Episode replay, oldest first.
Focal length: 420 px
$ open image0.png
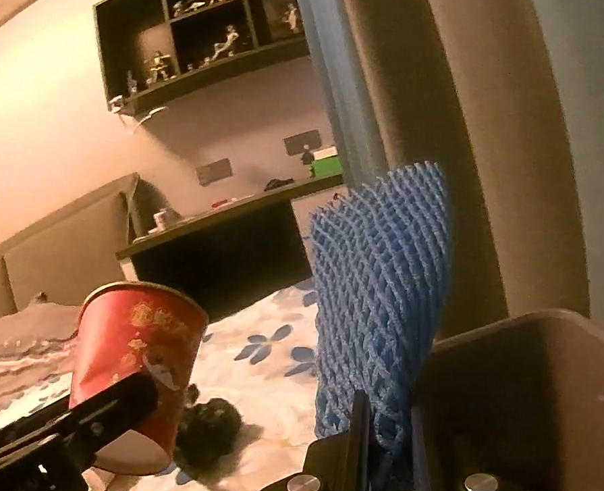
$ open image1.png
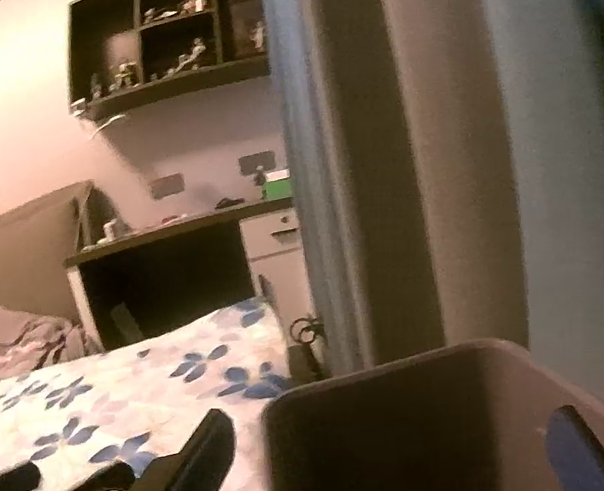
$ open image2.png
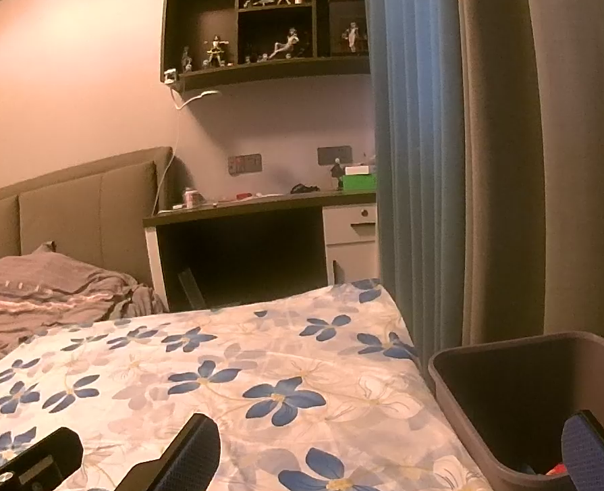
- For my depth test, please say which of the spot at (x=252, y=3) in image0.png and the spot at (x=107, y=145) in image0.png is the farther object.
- The spot at (x=107, y=145) in image0.png.
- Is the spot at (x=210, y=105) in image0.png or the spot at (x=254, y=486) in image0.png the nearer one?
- The spot at (x=254, y=486) in image0.png.
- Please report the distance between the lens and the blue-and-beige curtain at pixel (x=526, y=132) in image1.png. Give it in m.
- Approx. 0.3 m.
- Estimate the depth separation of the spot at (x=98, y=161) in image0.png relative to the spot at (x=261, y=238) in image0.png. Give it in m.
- Approx. 0.3 m.
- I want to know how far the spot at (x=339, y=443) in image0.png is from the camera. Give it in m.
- Approx. 0.1 m.
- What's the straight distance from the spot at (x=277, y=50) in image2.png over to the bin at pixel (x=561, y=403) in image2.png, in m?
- Approx. 1.9 m.
